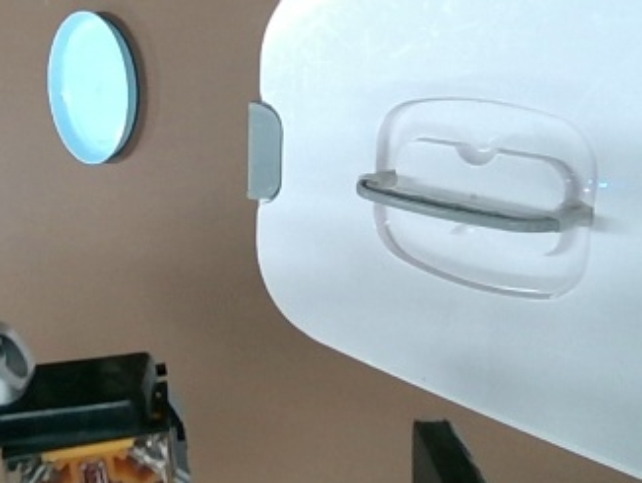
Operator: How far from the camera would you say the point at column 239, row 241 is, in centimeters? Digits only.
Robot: 78.1
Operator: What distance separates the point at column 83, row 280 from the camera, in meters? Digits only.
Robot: 1.018
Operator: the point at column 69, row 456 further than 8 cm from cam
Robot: Yes
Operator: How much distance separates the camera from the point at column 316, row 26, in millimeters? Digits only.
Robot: 455
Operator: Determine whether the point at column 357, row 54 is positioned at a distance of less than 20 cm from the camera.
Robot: No
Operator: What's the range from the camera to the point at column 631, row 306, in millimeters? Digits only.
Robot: 367
